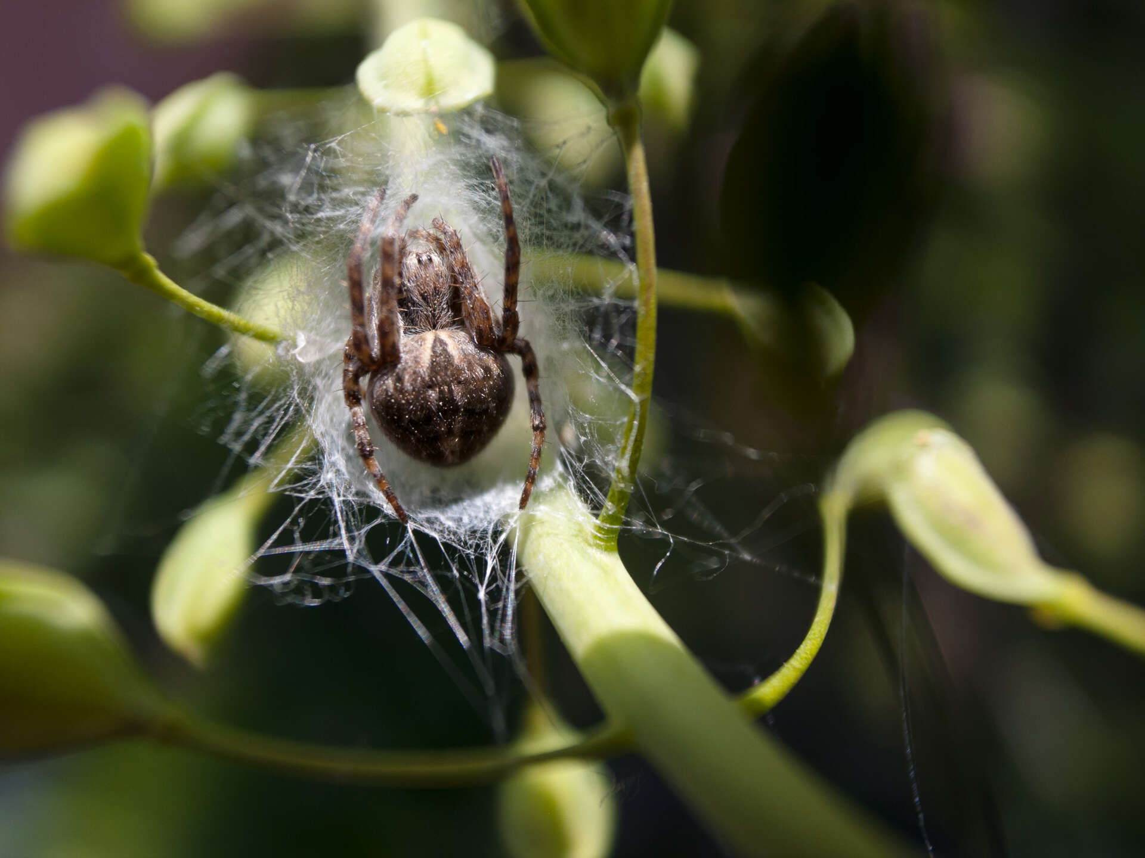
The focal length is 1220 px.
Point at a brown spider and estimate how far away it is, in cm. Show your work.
Location: (435, 347)
Edge pixels: (404, 522), (415, 196)
Size in the image = √((415 - 404)² + (522 - 196)²) = 326 px
Physical size ≈ 1.1 cm
Depth = focal length · physical size / size in the image = 1220 · 1.1 / 326 = 4.1 cm
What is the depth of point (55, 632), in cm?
2.9
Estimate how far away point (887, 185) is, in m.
0.032
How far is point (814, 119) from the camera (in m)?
0.032
